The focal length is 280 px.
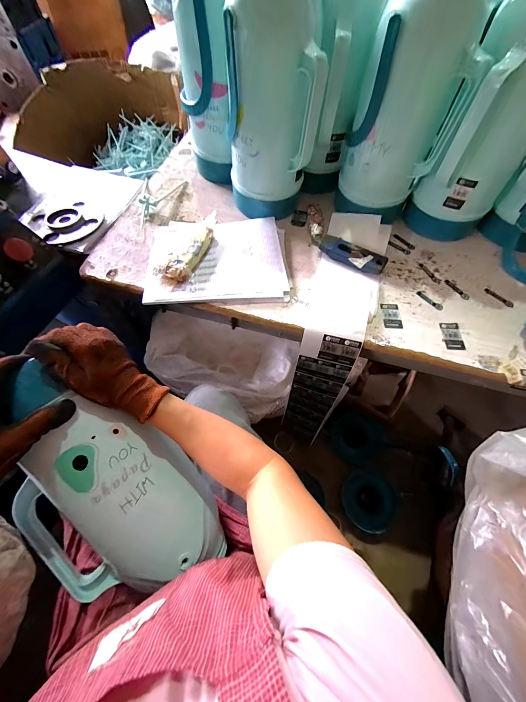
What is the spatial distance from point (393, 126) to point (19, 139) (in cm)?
112.2

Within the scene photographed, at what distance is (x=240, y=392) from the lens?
62.2 cm

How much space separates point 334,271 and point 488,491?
45.6 centimetres

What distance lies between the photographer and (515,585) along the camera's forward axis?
1.202 ft

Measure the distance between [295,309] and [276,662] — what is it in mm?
440

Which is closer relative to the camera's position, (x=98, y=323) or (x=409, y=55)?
(x=409, y=55)

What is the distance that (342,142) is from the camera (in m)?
0.589

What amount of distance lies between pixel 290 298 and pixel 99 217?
471 mm

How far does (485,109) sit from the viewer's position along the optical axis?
0.404 meters

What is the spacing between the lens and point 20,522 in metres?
0.330

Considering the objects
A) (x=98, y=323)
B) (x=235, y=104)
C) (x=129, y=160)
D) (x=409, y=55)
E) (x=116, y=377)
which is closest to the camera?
(x=116, y=377)

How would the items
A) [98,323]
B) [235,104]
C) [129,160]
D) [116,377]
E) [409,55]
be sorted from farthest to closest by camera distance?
[129,160], [98,323], [235,104], [409,55], [116,377]

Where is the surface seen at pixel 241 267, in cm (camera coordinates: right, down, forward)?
(-4.1, -16.1, 54.1)

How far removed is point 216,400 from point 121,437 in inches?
7.28

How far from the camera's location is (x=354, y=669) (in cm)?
13.3

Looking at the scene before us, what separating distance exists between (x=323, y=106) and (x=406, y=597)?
1.164 meters

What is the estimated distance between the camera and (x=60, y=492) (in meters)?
0.308

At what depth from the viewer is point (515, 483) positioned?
1.422 ft

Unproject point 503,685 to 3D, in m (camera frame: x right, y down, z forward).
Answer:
(0.303, 0.420, 0.352)

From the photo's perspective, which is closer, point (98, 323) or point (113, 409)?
point (113, 409)

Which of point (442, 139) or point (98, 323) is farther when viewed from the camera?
point (98, 323)

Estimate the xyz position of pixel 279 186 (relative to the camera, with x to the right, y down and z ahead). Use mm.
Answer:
(36, -346, 590)

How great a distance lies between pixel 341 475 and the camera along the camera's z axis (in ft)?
2.802
